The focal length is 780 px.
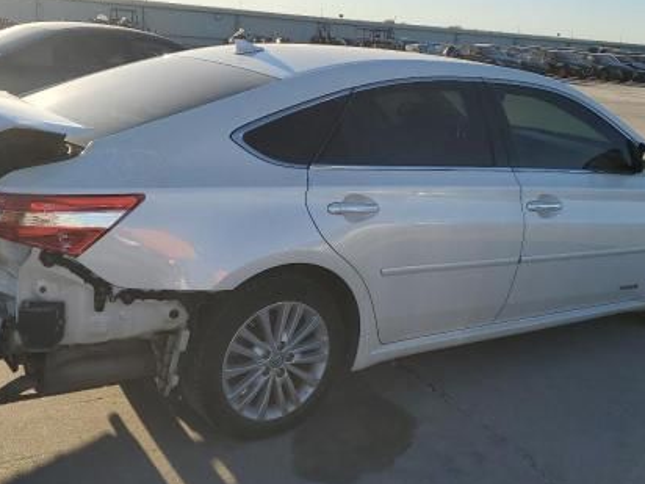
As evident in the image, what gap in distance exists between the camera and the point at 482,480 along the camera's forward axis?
3256 millimetres

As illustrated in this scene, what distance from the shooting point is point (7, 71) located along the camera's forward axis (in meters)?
7.82

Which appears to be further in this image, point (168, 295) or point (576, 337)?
point (576, 337)

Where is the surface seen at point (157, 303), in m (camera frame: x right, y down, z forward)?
(-0.63, 0.23, 2.98)

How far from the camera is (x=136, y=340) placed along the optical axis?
3081 millimetres

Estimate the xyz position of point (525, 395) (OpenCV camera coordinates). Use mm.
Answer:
(1042, 789, 4036)

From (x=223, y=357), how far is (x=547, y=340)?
2.39m

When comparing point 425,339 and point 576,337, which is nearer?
point 425,339

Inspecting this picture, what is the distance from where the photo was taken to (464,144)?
388 centimetres

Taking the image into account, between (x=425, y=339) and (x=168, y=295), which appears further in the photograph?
(x=425, y=339)

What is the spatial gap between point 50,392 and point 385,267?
1491 mm

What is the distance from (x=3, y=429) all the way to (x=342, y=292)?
157 cm

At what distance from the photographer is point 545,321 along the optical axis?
4.34 metres

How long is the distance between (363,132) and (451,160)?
514mm

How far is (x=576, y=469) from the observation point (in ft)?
11.1

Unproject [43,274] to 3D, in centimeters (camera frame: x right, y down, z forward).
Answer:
(-100, 12, 281)

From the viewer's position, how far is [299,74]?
350cm

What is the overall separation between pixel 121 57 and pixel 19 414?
250 inches

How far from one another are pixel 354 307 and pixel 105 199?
4.06 feet

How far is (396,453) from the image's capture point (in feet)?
11.2

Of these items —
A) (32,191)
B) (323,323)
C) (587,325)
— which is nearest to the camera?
(32,191)

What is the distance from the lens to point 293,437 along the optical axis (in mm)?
3485

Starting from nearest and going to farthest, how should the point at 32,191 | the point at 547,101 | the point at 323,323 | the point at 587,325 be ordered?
the point at 32,191 → the point at 323,323 → the point at 547,101 → the point at 587,325
